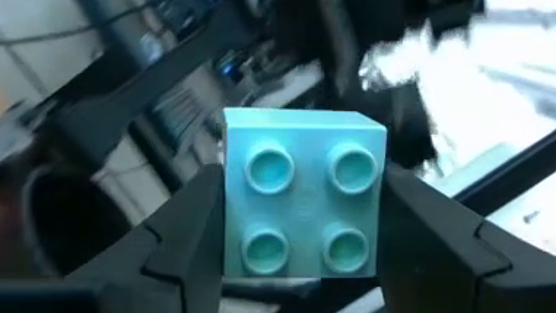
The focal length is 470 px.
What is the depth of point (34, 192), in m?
0.459
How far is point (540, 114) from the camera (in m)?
3.594
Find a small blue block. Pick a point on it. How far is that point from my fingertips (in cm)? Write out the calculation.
Where the fingertips would meet: at (299, 180), depth ≈ 11.0 cm
Small blue block: at (304, 154), depth ≈ 9.1 cm
Ahead = object depth - fingertip depth = 9.1 - 11.0 = -1.9 cm
Right of the fingertips ≈ -0.1 cm
Down from the fingertips ≈ -0.8 cm
Straight-line distance = sqrt(ahead^2 + right^2 + down^2) = sqrt((-1.9)^2 + (-0.1)^2 + (-0.8)^2) = 2.1 cm
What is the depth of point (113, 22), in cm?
100.6
